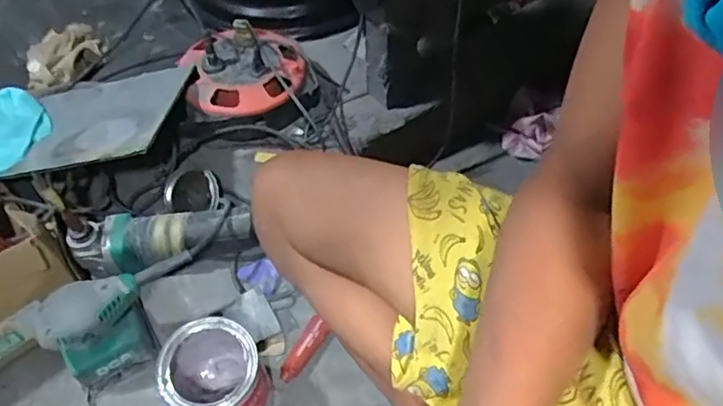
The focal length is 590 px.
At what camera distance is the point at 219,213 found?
774 mm

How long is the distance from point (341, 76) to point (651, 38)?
0.882 m

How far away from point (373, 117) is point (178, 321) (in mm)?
393

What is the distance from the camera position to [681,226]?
321mm

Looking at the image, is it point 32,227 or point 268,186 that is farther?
point 32,227

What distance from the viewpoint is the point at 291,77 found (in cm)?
91.5

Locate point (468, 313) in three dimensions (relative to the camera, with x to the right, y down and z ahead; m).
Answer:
(0.086, 0.090, 0.479)

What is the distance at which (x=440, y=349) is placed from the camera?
47.6cm

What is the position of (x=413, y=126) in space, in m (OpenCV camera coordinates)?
(0.075, -0.112, 0.862)

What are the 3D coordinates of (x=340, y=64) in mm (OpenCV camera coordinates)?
(-40, -258, 1097)

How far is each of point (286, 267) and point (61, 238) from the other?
0.402 m

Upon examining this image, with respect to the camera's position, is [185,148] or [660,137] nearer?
[660,137]

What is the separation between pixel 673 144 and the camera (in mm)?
293

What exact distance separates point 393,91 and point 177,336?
1.454 feet

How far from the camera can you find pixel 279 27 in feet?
3.526

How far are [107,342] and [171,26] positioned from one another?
2.195 ft

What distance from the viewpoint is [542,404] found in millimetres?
361

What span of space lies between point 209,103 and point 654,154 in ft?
2.314

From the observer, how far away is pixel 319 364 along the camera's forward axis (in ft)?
2.384

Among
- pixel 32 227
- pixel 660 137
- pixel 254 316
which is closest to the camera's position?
pixel 660 137

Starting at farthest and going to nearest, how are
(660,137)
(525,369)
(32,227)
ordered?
1. (32,227)
2. (525,369)
3. (660,137)

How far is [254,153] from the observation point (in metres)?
0.917

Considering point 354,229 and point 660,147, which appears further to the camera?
point 354,229
